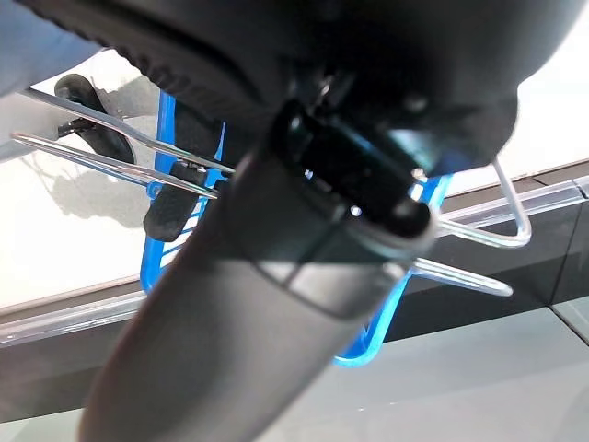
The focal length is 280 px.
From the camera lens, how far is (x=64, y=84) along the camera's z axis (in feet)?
1.428

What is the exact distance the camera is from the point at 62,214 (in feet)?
1.863

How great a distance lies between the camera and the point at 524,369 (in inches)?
21.63

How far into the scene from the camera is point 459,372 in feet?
1.893

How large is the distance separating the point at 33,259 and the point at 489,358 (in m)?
1.023

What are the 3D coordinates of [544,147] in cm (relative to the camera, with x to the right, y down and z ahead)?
(48.5, -17.4, 53.1)

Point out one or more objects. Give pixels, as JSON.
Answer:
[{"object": "wire handles", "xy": [111, 161]}]

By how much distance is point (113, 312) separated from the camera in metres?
0.559

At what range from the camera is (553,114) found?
49.9 centimetres

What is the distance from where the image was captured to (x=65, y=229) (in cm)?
58.7

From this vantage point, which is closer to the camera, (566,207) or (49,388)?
(566,207)

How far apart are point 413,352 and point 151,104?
28.45 inches

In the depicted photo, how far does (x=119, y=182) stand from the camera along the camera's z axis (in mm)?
538

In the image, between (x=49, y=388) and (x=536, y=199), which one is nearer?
(x=536, y=199)

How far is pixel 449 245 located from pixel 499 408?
33.2 cm

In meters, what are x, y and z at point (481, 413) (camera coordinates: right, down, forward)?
(0.355, 0.338, 0.523)

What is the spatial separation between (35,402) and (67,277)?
0.363 m
